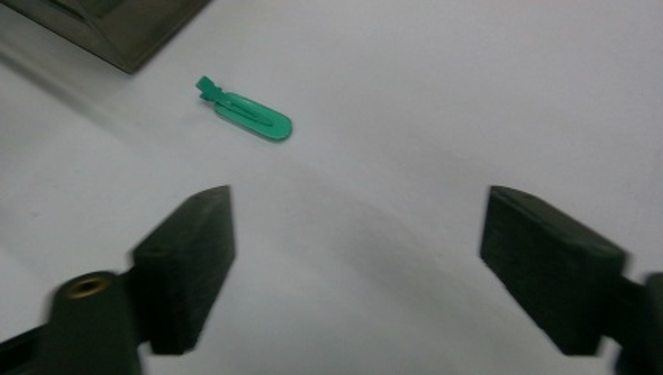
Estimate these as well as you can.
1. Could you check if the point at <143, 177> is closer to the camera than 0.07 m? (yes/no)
no
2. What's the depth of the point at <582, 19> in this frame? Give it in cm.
approx. 19.4 cm
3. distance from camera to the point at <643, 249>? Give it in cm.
approx. 14.2 cm
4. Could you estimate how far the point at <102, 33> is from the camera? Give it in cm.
approx. 16.6 cm
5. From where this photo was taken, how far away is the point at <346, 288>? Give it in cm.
approx. 14.1 cm
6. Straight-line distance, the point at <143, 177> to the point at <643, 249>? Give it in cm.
approx. 22.7 cm
